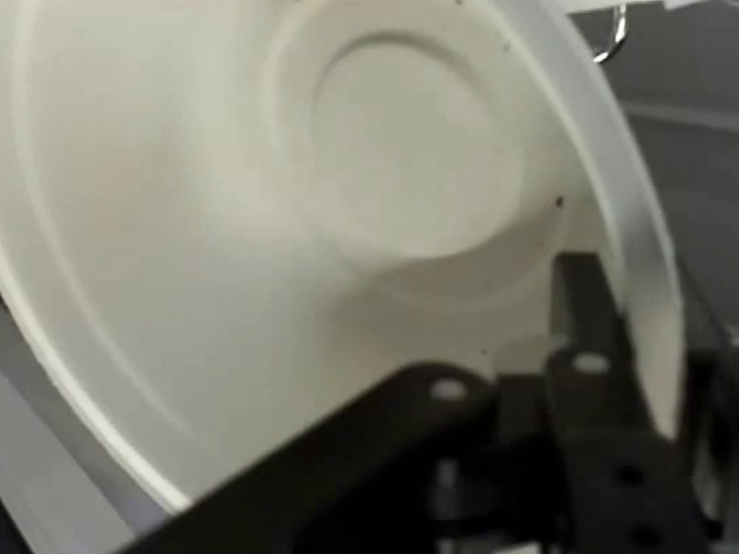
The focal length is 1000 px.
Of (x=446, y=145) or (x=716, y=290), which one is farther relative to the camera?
(x=716, y=290)

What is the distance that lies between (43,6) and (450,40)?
0.09m

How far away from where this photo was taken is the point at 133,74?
0.733 ft

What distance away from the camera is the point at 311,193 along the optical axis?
232mm

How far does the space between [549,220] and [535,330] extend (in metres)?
0.03

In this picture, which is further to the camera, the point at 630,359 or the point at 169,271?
the point at 169,271

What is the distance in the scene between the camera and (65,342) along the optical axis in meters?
0.23

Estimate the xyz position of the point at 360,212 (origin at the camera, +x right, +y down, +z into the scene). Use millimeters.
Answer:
(-2, -15, 228)

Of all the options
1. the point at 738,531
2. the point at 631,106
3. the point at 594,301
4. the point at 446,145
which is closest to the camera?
the point at 738,531

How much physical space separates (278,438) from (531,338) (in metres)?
0.06

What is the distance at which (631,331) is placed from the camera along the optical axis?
14.3 cm

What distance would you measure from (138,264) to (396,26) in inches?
3.40

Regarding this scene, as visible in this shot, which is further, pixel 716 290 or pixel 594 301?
pixel 716 290

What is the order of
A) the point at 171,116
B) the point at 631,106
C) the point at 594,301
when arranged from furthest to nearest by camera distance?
the point at 631,106, the point at 171,116, the point at 594,301

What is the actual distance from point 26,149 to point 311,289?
7.2 centimetres

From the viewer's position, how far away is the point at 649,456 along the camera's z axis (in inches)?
3.94

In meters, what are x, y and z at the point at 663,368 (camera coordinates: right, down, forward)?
(0.041, 0.013, 0.139)

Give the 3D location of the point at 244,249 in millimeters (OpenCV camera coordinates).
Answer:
(-30, -7, 241)

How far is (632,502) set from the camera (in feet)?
0.31

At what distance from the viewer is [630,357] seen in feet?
0.43

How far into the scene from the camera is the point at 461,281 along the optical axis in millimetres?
224

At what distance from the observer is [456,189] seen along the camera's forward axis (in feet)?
0.70
